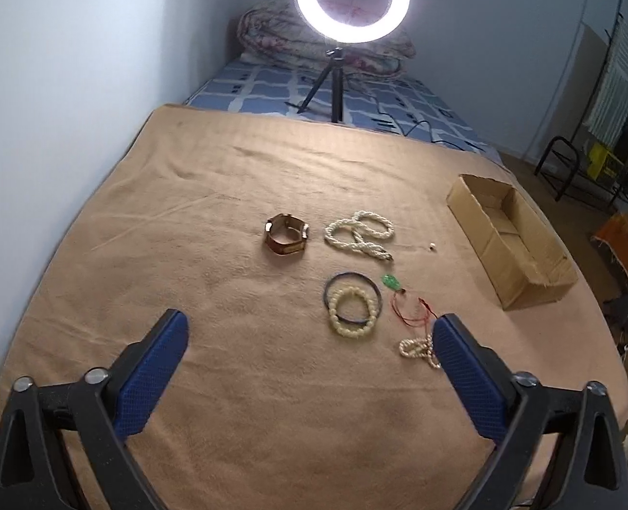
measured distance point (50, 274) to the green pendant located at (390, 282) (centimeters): 43
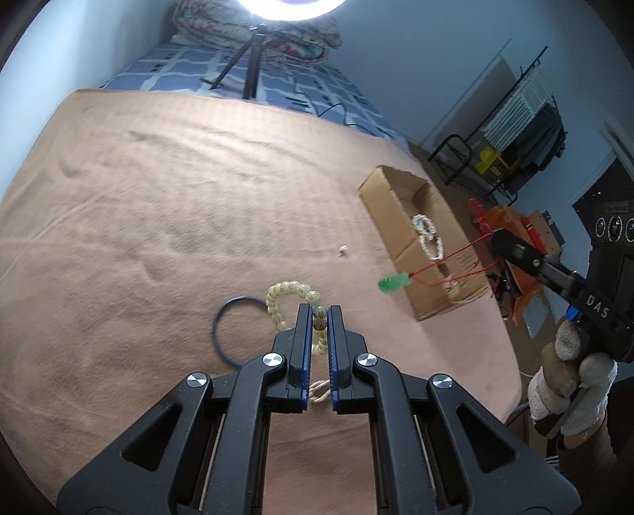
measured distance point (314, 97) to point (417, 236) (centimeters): 63
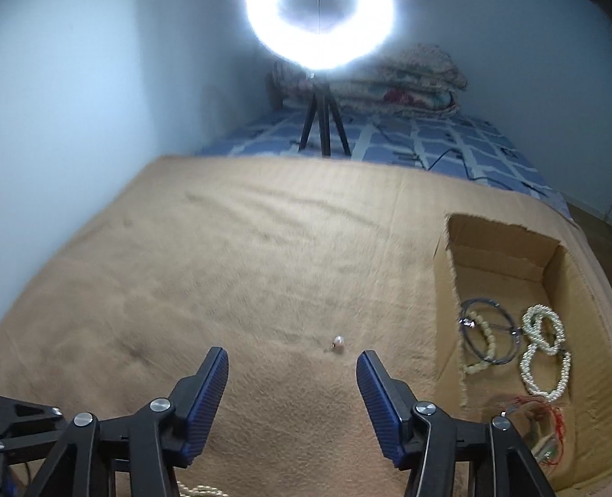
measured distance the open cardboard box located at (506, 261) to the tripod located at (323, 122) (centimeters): 41
